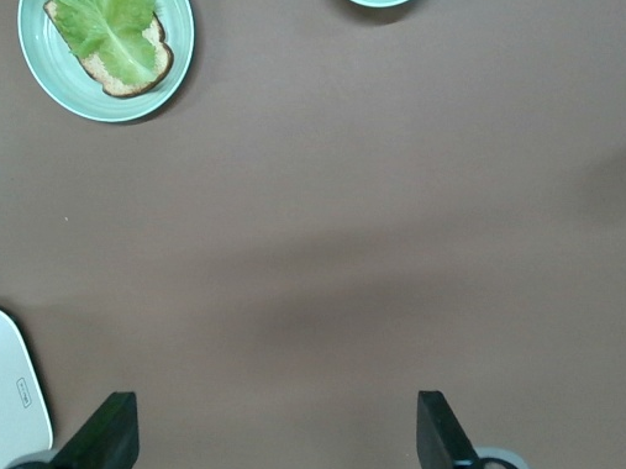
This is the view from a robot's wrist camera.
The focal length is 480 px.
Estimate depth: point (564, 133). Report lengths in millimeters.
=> 549 millimeters.
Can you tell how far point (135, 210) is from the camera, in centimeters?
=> 59.0 centimeters.
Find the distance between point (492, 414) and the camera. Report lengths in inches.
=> 24.8 inches.
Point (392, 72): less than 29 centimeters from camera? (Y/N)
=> N.
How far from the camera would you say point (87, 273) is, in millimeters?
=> 611 millimeters.
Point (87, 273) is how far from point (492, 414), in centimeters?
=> 55.5 centimeters.
